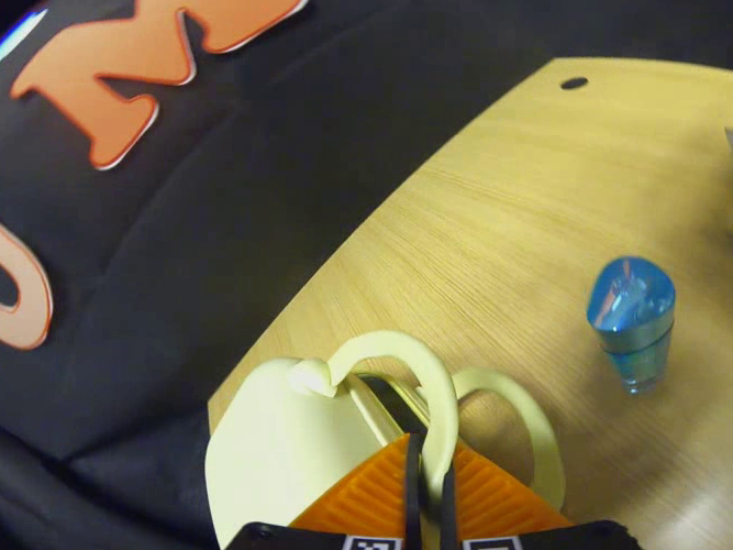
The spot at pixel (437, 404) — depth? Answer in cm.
11.0 cm
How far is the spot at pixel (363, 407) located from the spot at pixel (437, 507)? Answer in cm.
7.6 cm
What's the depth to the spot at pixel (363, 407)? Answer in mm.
152 mm
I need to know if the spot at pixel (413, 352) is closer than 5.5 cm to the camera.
no
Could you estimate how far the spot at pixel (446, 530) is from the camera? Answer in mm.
63 mm
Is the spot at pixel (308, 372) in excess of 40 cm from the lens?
no
